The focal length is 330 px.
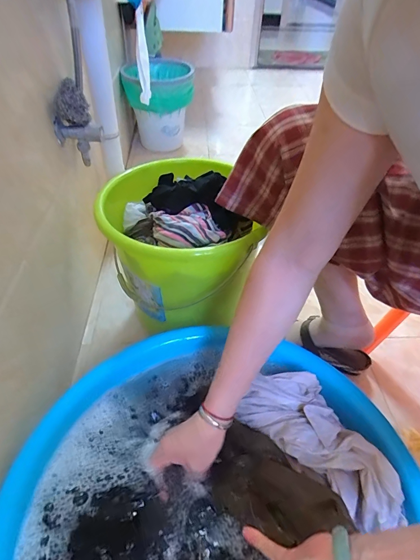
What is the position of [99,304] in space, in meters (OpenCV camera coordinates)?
(-0.263, 0.058, 0.785)

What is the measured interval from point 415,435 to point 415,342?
0.810 feet

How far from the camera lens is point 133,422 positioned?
1.560ft

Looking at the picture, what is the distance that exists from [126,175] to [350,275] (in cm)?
45.0

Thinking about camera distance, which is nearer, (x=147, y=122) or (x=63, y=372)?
(x=63, y=372)

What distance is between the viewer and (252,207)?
1.619ft

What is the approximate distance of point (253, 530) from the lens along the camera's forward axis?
359 millimetres

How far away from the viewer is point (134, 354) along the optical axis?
0.52 metres

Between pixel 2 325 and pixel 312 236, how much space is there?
1.281 feet

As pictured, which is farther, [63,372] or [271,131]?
[63,372]

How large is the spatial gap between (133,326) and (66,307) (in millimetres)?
163

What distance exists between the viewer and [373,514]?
37.9cm

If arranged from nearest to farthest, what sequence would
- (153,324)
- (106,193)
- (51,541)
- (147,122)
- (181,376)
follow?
(51,541), (181,376), (106,193), (153,324), (147,122)

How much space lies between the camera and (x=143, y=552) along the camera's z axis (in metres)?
0.37

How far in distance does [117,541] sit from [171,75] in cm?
136.4

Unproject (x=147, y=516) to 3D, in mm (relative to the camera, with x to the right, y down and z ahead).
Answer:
(-75, 283, 397)

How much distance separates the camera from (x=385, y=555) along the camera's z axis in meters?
0.24

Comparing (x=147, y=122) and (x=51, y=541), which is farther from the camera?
(x=147, y=122)

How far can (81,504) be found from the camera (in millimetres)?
401

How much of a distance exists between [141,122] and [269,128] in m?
0.91

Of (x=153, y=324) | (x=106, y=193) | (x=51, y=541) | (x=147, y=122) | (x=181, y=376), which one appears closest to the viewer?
(x=51, y=541)

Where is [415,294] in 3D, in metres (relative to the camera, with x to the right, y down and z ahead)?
(0.276, 0.019, 0.445)

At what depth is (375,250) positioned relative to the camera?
0.43m
